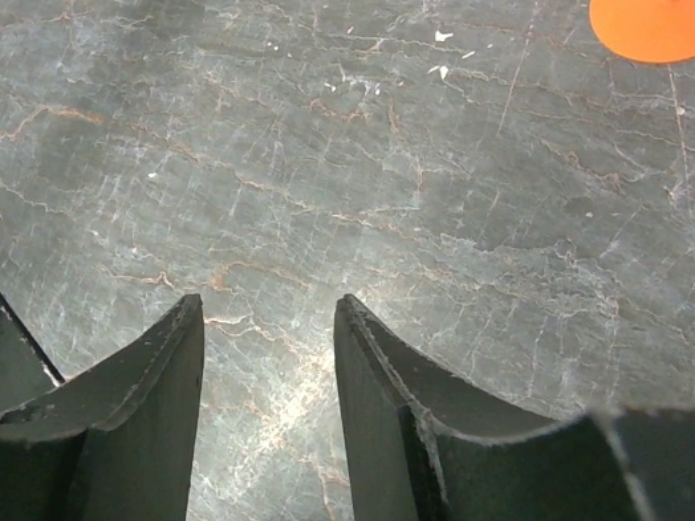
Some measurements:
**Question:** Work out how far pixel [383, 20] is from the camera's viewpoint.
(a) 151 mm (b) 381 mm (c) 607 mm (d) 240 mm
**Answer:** (b)

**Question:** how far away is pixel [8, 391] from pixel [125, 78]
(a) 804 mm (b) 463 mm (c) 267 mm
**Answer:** (c)

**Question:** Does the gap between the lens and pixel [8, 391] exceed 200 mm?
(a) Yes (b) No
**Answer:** (a)

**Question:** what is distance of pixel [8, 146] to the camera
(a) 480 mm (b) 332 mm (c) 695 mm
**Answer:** (a)

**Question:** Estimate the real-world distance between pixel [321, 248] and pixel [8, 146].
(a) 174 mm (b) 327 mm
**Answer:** (b)

